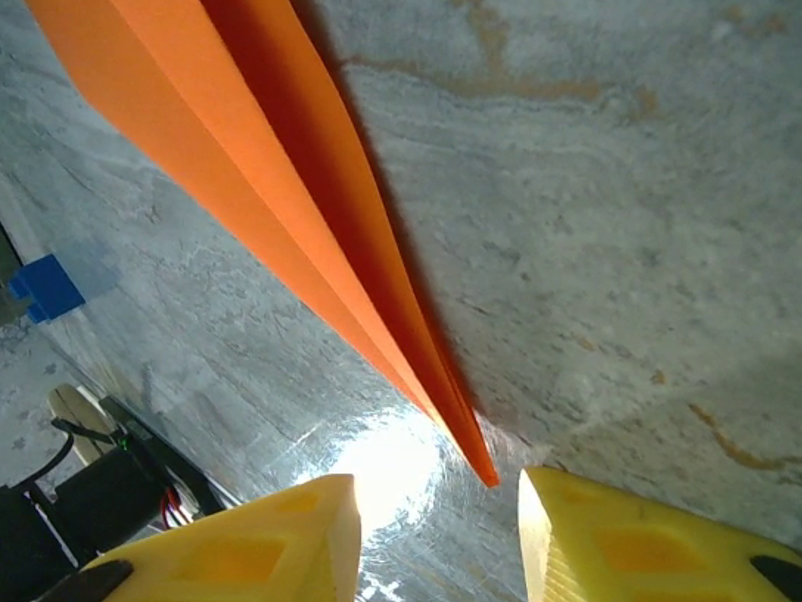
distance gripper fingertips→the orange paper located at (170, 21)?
~9.0 cm

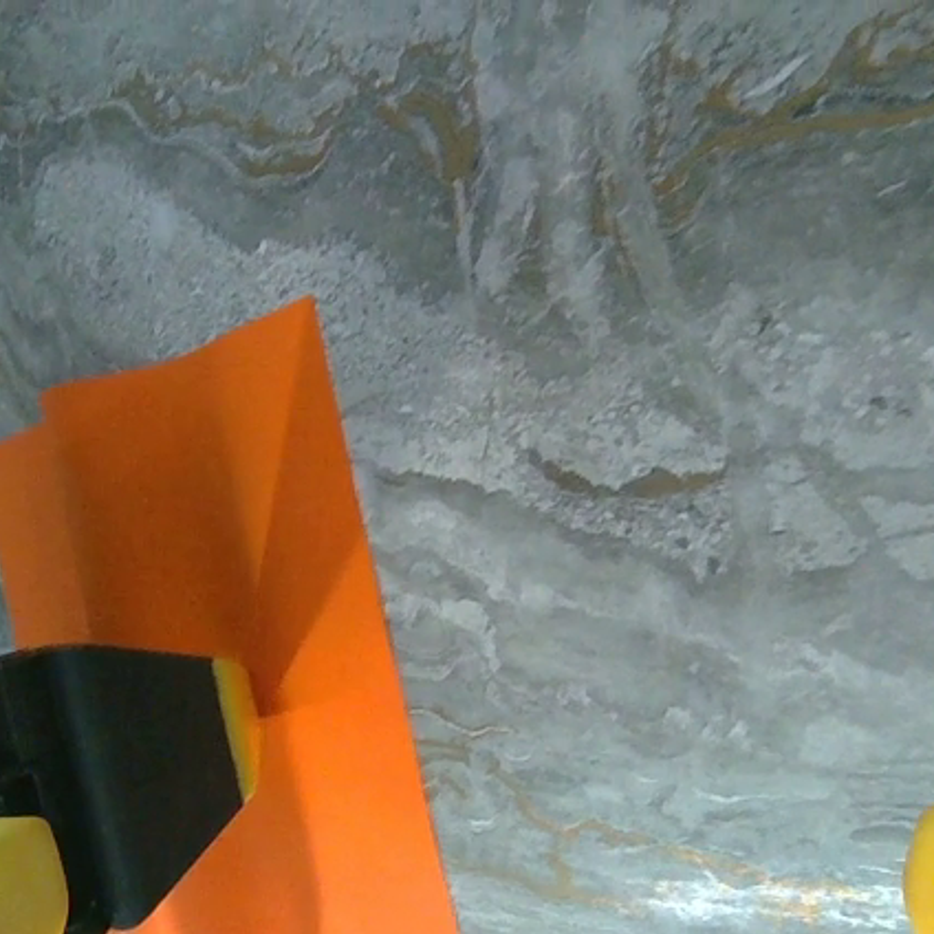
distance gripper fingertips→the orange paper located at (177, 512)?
~17.8 cm

